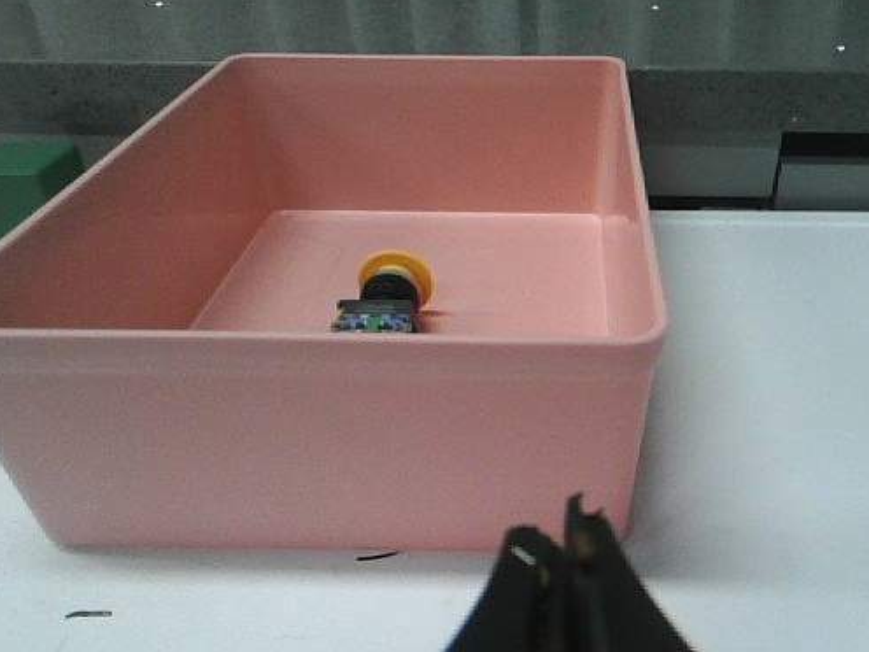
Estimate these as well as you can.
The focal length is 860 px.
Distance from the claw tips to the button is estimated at 12.8 inches.
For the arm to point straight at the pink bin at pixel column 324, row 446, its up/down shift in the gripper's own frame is 2.4 inches down.
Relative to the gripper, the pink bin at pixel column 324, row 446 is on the left.
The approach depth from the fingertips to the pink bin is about 6.4 inches.
